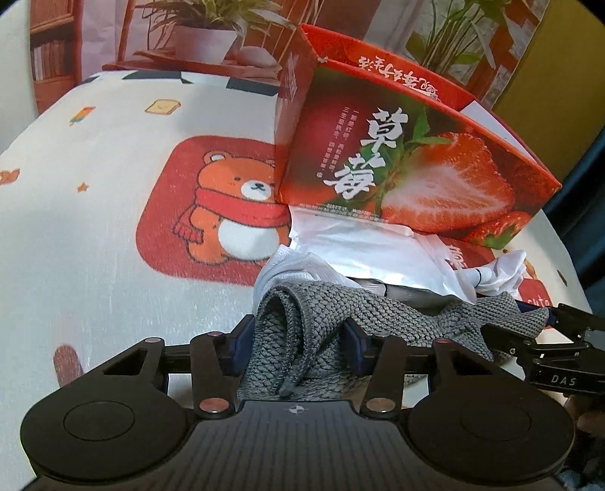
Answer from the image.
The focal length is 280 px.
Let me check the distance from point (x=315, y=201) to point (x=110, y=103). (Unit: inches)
12.5 in

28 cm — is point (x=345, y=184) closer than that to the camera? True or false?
true

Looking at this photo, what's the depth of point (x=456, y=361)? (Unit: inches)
3.1 in

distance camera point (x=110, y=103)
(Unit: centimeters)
28.2 cm

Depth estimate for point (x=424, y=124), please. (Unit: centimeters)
17.5 cm

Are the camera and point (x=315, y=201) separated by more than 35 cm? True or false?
false

